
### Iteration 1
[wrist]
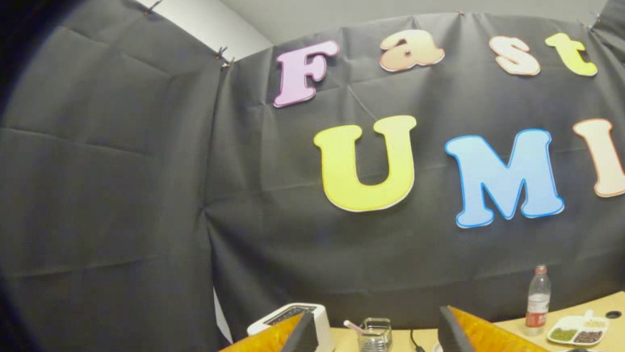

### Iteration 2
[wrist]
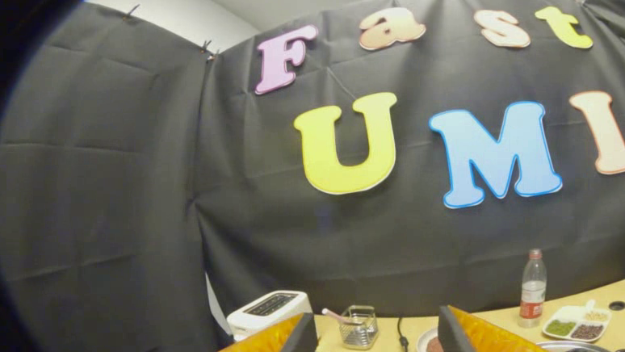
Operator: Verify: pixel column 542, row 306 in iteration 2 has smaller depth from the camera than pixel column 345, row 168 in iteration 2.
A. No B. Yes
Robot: B
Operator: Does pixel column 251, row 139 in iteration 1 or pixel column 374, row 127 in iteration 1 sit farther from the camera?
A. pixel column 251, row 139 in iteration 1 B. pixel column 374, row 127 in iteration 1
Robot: A
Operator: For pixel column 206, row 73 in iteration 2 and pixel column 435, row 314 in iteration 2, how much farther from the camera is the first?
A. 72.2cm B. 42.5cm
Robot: A
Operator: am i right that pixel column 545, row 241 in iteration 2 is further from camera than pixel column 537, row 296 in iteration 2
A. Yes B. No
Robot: A
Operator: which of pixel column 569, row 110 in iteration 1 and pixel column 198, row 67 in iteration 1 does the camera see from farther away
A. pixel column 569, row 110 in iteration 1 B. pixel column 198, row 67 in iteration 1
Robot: B
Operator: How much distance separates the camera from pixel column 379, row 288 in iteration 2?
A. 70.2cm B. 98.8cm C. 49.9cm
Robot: A
